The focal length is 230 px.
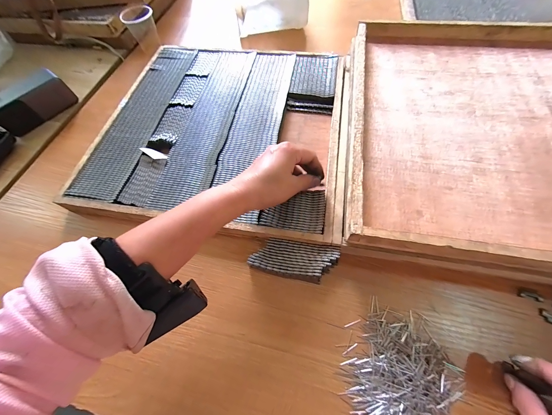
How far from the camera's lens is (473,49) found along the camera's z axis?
1.252 feet

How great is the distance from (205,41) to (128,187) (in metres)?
0.730

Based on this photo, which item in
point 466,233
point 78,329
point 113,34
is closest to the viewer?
point 78,329

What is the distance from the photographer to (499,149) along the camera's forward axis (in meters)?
0.289

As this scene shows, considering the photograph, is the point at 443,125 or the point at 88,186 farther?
the point at 88,186

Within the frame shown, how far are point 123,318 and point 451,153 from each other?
38.3 centimetres

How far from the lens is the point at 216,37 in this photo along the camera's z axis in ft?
2.699

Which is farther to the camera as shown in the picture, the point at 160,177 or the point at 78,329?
the point at 160,177

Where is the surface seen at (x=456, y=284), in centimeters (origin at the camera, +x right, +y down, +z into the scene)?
(21.9, 9.3, 28.3)

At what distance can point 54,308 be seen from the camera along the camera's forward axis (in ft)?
0.534

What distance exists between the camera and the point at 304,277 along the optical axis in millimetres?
285

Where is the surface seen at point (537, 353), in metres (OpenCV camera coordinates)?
(0.276, 0.154, 0.247)

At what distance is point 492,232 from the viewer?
241 millimetres

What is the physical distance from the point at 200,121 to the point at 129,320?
1.075 feet

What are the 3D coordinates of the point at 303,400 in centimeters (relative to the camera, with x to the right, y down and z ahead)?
(2.8, 19.8, 24.1)

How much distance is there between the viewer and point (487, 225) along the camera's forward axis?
0.245 meters

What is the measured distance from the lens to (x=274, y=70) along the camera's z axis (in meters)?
0.453

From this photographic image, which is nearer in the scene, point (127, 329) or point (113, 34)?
point (127, 329)

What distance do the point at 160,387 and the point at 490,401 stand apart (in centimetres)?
33.8

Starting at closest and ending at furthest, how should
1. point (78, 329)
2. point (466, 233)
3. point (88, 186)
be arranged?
point (78, 329) → point (466, 233) → point (88, 186)

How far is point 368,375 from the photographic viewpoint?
9.62 inches

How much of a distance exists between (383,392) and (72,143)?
62.6cm

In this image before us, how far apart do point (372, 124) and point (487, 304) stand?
25.8 cm
